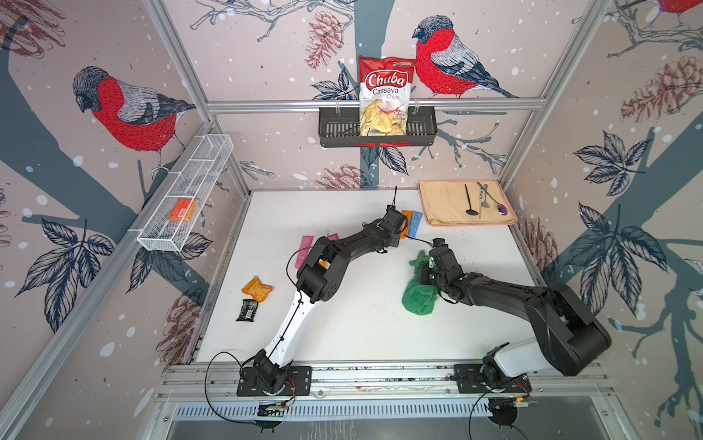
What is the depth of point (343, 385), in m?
0.746
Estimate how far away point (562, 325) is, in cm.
45.0
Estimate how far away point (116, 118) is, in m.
0.632
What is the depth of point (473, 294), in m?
0.634
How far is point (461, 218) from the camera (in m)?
1.116
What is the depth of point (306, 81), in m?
0.915
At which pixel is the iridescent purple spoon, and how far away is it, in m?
(502, 210), 1.142 m
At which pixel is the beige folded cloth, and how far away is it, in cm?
(445, 202), 118.3 cm
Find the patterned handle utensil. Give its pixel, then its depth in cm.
(482, 189), 122.4 cm
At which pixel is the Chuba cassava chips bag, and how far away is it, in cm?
(385, 83), 86.4 cm
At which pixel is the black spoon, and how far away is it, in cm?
(471, 212), 113.5 cm
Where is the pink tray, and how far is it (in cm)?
(472, 202), 117.5 cm
